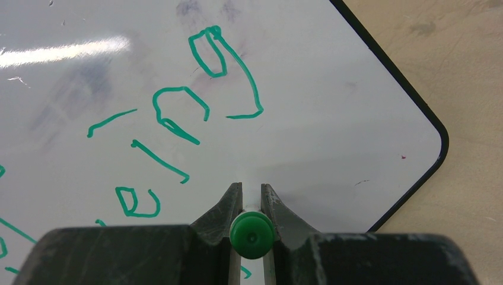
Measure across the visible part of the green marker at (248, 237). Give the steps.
True span ≈ 1.4 cm
Endpoints: (235, 251), (268, 218)
Span in the image = √((268 − 235)² + (251 − 218)²) = 47 px
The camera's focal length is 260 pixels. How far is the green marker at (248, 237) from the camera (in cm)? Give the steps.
Distance from the camera = focal length × true span / span in the image = 260 × 1.4 / 47 = 7.7 cm
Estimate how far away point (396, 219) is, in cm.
21.7
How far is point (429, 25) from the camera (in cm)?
25.8
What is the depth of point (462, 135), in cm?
21.2
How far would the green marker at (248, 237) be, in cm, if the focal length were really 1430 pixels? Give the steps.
Distance from the camera = focal length × true span / span in the image = 1430 × 1.4 / 47 = 42.6 cm
